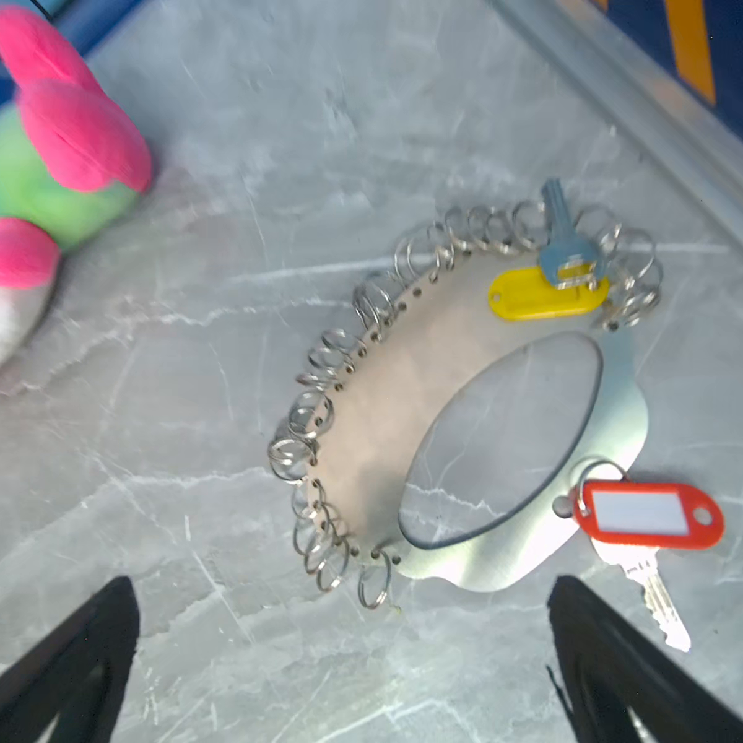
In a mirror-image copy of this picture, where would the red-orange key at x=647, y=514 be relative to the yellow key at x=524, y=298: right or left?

Left.

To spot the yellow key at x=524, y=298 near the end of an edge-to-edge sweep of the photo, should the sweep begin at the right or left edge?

Left.

